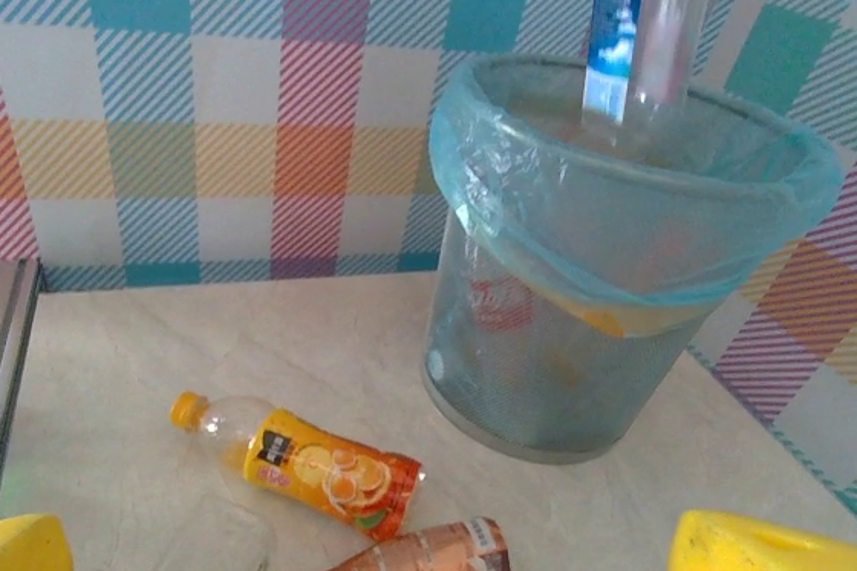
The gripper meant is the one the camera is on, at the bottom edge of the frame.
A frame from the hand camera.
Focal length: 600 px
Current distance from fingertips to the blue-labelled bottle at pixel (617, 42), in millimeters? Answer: roughly 373 millimeters
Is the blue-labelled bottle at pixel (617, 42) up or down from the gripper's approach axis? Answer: You'd move up.
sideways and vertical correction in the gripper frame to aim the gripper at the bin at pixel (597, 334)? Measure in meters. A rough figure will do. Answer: You'd move 0.16 meters right and 0.12 meters down.
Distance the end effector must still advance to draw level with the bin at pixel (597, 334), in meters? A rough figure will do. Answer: The bin at pixel (597, 334) is 0.30 meters ahead.
